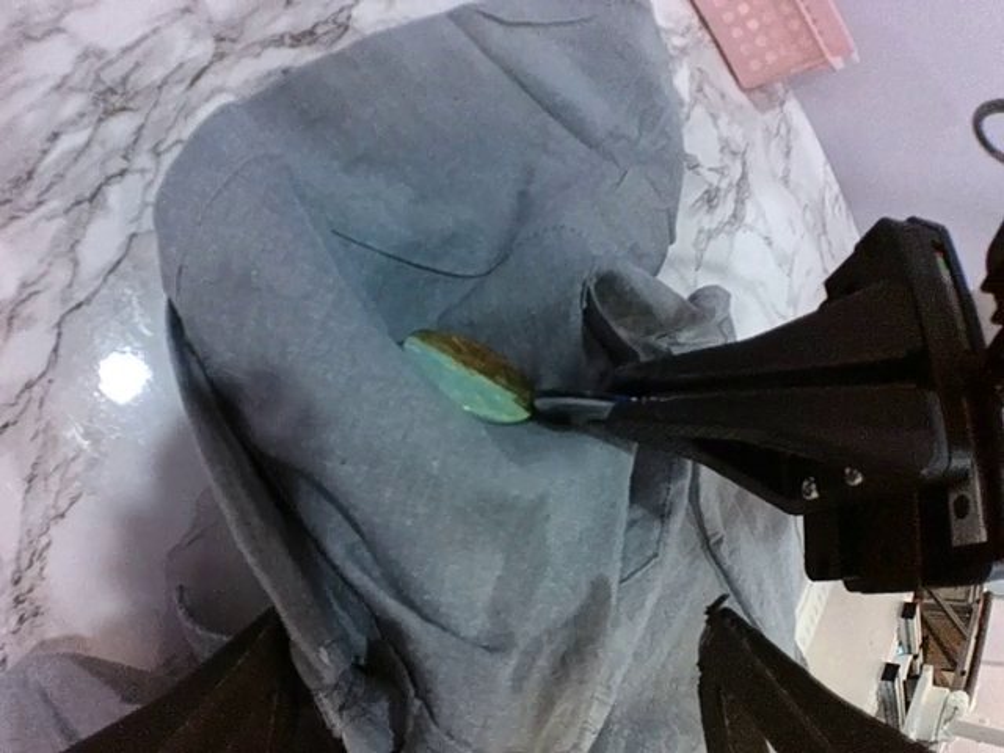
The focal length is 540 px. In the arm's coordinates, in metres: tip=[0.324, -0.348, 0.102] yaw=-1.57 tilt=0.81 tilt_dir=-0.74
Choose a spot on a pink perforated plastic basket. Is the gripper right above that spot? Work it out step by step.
Pink perforated plastic basket: at (772, 40)
Where the gripper would land: (477, 633)
Error right in the picture ≈ 0.281 m
Error up in the picture ≈ 0.336 m
Picture right, in the arm's axes = (cos(yaw), sin(yaw)) = (cos(-1.57), sin(-1.57)) = (0.001, -1.000)
Picture up, in the arm's axes = (-sin(yaw), cos(yaw)) = (1.000, 0.001)
Move = error right * picture right + error up * picture up = 0.281 * (0.001, -1.000) + 0.336 * (1.000, 0.001) = (0.336, -0.281) m
Target = tip + move = (0.324, -0.348) + (0.336, -0.281) = (0.660, -0.629) m
Distance to move = sqrt(0.336^2 + (-0.281)^2) = 0.438 m
Lined up (within 0.02 m)? 0.438 >= 0.02, so no
